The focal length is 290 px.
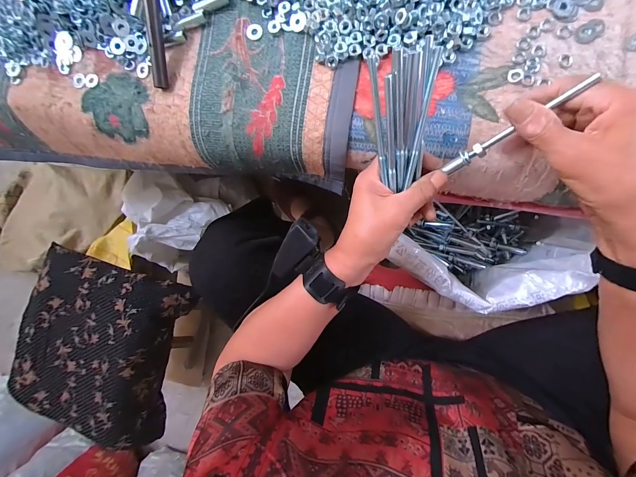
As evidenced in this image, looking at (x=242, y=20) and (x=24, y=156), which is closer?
(x=242, y=20)

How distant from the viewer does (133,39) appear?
1.148ft

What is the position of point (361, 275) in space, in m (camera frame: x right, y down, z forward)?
(0.045, 0.039, 0.298)

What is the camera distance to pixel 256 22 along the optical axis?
1.096 feet

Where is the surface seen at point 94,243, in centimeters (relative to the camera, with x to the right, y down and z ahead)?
(-65.2, 1.4, 83.0)

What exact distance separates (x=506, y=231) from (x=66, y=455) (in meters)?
1.200

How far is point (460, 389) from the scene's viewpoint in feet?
0.964

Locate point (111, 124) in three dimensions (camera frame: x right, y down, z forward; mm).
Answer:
(-266, -147, 367)

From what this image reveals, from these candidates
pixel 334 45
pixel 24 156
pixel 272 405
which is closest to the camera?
pixel 272 405

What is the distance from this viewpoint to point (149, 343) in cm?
56.4

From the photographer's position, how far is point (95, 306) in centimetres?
56.7

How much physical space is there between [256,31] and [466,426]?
464mm

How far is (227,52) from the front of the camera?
336mm

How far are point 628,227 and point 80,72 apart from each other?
1.929ft

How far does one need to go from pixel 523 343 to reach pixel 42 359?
2.903 ft

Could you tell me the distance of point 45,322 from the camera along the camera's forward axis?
22.69 inches

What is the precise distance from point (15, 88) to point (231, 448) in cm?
51.7

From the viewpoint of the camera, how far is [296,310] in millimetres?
312

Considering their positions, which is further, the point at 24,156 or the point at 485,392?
the point at 24,156

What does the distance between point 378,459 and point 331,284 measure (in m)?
0.153

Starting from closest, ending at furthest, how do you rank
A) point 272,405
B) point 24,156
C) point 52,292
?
point 272,405 < point 24,156 < point 52,292

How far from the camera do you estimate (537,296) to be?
0.367m

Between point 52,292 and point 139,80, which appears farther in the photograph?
point 52,292
